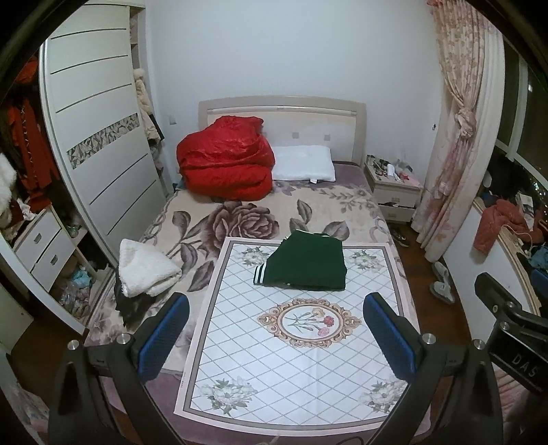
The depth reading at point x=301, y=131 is 1.77 m.
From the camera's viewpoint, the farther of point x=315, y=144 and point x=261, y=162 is point x=315, y=144.
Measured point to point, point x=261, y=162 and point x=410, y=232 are 1.75 m apart.
